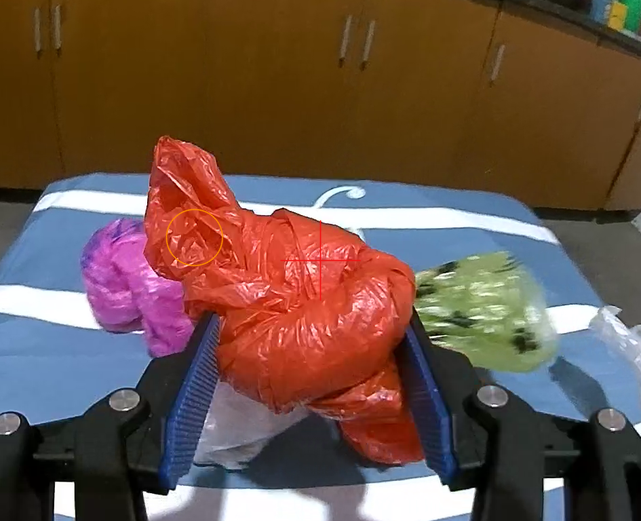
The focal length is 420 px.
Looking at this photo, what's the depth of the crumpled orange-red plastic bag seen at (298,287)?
About 11.7 centimetres from the camera.
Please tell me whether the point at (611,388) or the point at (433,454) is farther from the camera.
The point at (611,388) is further.
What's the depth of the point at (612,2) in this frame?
The point at (612,2) sits about 117.5 centimetres away.
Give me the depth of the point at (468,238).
39.6 centimetres.
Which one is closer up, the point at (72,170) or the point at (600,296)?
The point at (72,170) is in front.
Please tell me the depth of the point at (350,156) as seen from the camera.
The camera is 112.5 centimetres from the point at (350,156).
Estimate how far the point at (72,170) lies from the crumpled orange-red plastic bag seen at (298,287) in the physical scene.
roughly 113.8 centimetres
